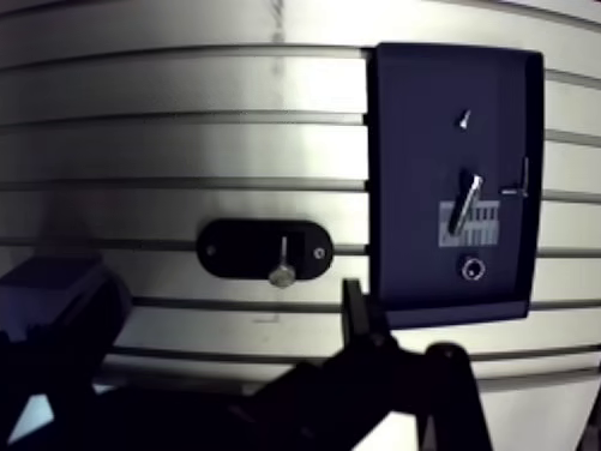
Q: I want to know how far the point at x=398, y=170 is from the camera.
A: That's 33.1 centimetres.
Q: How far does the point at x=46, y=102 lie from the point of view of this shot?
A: The point at x=46, y=102 sits about 32.5 centimetres away.
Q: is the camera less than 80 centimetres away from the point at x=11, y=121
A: Yes.
